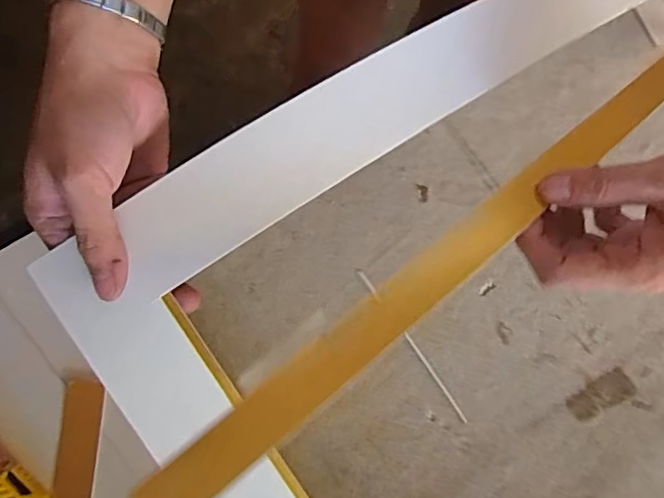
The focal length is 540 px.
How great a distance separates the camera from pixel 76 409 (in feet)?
1.12

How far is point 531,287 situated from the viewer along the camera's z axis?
40.5 cm

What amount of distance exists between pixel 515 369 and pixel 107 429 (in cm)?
28.1

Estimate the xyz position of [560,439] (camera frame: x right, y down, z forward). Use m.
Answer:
(0.156, 0.133, 0.381)

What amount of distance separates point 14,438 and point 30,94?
1.83 m

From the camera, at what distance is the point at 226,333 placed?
0.37 metres

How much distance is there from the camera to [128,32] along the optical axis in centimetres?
27.9

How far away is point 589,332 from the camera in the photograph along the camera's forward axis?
0.40m

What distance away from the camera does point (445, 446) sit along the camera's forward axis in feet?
1.21

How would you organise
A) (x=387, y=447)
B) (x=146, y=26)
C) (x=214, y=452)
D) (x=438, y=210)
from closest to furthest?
(x=214, y=452) < (x=146, y=26) < (x=387, y=447) < (x=438, y=210)

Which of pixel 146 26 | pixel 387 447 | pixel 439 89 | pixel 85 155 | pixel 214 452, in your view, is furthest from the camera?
pixel 387 447

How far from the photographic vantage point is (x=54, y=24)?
0.853ft

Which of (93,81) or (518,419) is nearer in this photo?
(93,81)

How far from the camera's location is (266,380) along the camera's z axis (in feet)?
0.78

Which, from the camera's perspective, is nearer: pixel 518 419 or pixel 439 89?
pixel 439 89

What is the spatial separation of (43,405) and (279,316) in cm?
16.7

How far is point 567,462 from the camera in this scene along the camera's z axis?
377 mm

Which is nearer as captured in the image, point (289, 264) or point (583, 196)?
point (583, 196)

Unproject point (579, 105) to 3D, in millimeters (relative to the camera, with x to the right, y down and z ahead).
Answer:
(191, -111, 445)

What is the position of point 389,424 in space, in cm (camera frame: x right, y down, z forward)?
(3.8, 12.0, 36.5)

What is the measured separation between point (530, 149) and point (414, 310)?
22.6cm

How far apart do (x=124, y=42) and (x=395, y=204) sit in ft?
0.70

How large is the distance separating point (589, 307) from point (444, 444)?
0.473 feet
